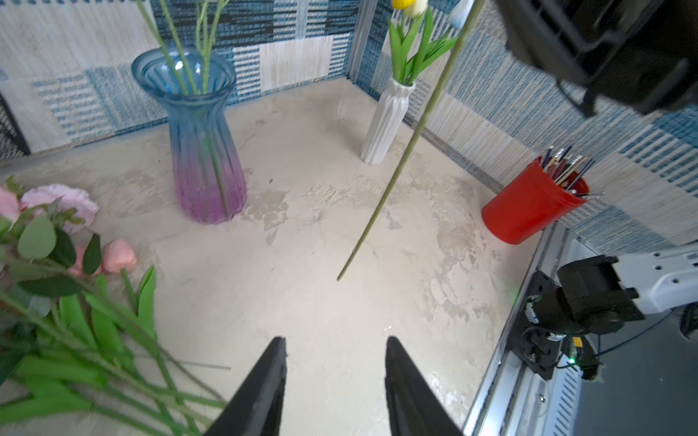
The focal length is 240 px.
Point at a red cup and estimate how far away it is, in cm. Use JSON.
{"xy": [532, 202], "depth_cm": 47.2}
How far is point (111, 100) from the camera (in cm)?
44.3
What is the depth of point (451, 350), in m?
0.38
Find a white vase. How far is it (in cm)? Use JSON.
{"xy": [393, 103], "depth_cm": 47.1}
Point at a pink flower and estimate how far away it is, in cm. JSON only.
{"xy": [120, 256], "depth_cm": 32.3}
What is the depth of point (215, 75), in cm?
28.7
